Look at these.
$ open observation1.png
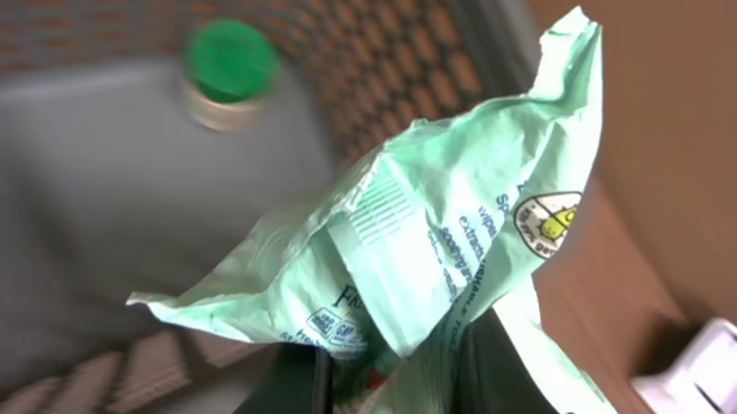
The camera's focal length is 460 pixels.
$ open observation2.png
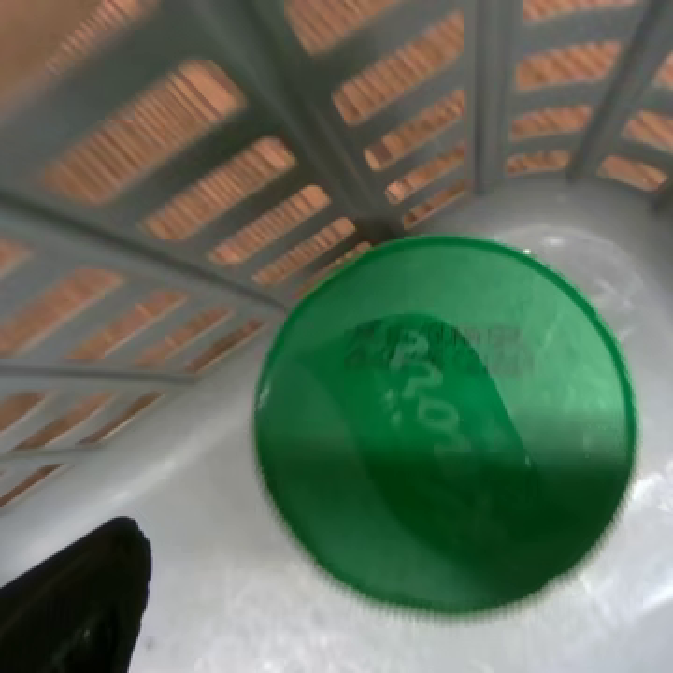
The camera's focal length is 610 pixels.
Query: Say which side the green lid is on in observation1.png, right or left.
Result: left
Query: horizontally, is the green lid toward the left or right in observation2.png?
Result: right
